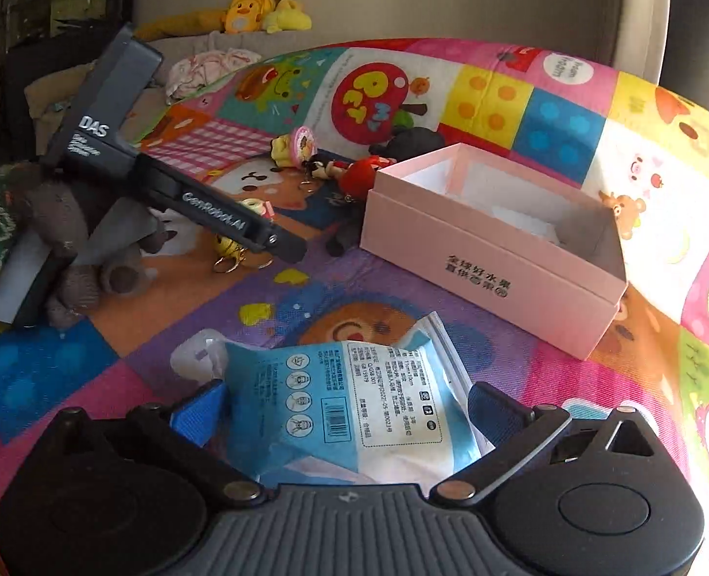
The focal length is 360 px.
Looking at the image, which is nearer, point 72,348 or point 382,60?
point 72,348

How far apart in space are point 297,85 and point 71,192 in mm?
472

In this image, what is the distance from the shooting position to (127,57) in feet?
0.413

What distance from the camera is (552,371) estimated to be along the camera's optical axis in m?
0.215

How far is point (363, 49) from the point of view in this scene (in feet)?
1.598

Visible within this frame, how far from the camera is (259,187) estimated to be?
1.256 ft

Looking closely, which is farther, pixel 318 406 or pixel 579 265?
pixel 579 265

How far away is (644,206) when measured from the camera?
1.086ft

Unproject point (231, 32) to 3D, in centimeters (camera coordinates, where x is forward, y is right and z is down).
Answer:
(127.2, -54.4, -115.3)

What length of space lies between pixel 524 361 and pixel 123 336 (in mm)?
259

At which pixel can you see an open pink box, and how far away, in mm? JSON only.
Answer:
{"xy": [495, 256], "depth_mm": 234}

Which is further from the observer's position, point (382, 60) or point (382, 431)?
point (382, 60)

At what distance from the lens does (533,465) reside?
2.61 inches

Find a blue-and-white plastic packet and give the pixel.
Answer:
(348, 401)

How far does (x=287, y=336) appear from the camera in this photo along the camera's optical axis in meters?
0.215

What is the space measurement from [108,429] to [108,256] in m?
0.148

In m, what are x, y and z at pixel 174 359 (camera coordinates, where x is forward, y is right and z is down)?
(0.186, -0.102, 0.040)

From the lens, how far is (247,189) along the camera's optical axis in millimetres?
373

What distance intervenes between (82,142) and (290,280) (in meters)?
0.167
